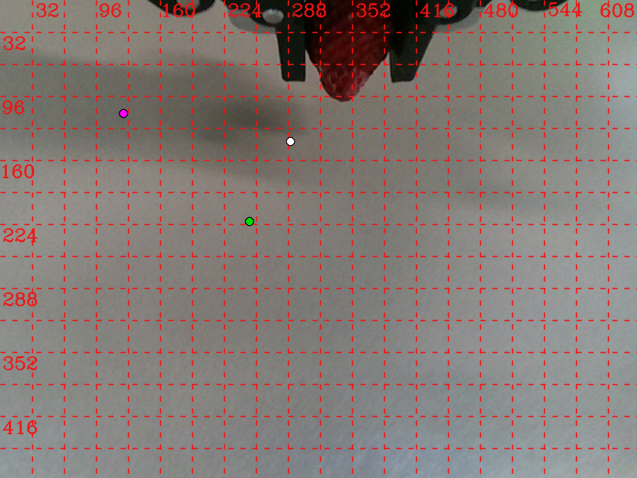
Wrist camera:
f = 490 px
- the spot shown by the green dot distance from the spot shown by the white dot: 3.8 cm
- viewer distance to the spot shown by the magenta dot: 16.5 cm
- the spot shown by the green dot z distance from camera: 16.3 cm
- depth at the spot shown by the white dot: 18.2 cm
